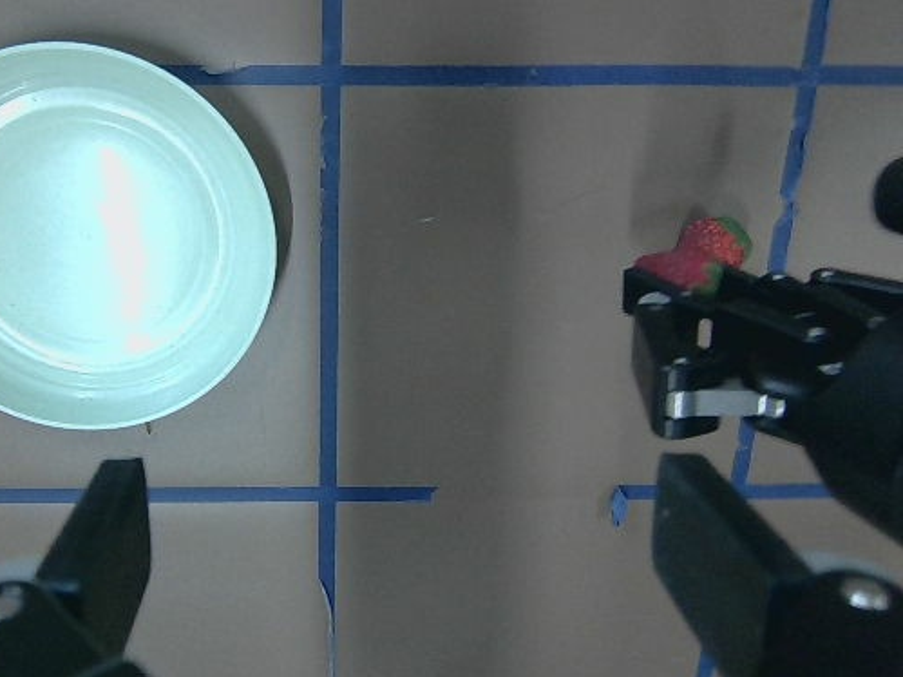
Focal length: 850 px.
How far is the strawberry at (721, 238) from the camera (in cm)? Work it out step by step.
True span ≈ 3.1 cm
Edge pixels: (687, 227), (750, 248)
Apparent span = √((750 − 687)² + (248 − 227)²) = 66 px
Depth = focal length × true span / apparent span = 850 × 3.1 / 66 = 39.9 cm
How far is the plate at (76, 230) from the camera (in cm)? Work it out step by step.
True span ≈ 19.8 cm
Edge pixels: (74, 44), (74, 428)
Apparent span = 428 − 44 = 384 px
Depth = focal length × true span / apparent span = 850 × 19.8 / 384 = 43.8 cm
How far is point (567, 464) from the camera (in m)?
0.488
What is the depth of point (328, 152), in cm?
43.1
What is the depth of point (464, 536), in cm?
50.2
